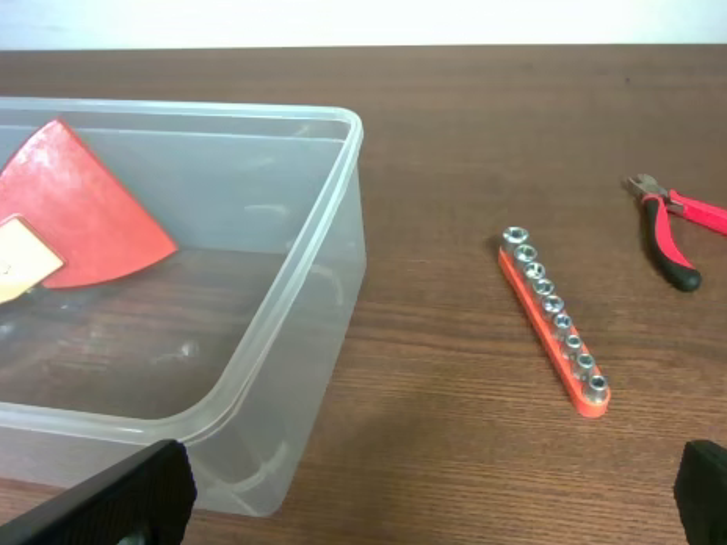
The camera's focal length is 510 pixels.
In the camera's view, would moving the gripper a little to the right bring it sideways nearer to the wooden handle? Format: JSON

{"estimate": "no"}

If this photo were printed as a transparency, would the container @ (184, 353) appear on the right or left when viewed face-down? Format: JSON

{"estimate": "right"}

Of the right or left border of the picture, which does the wooden handle sit away from? Format: JSON

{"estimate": "right"}

